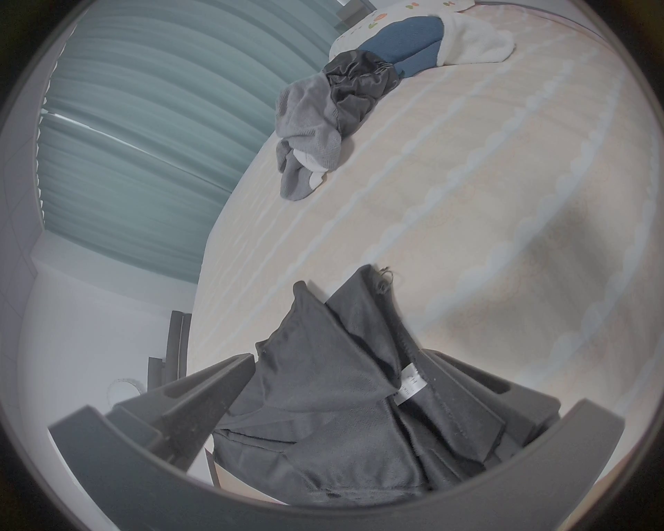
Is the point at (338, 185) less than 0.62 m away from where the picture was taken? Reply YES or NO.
YES
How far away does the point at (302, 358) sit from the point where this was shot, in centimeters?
I'd say 19.3 cm.
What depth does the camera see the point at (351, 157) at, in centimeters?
I'd say 24.8 cm.
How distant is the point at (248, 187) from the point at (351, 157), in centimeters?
Estimated: 70.4 cm.
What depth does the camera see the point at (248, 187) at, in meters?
Estimated at 0.767 m.
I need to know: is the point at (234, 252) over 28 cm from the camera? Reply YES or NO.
YES
